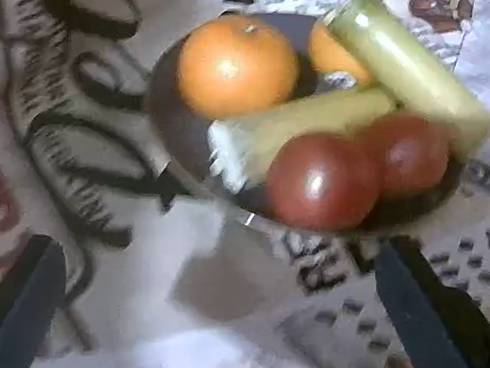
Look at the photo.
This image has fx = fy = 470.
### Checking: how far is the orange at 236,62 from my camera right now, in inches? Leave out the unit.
9.5

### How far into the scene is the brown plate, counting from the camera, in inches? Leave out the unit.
9.9

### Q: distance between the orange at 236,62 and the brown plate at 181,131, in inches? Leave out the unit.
1.9

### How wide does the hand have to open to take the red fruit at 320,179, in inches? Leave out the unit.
1.9

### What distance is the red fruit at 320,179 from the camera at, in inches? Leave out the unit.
7.4

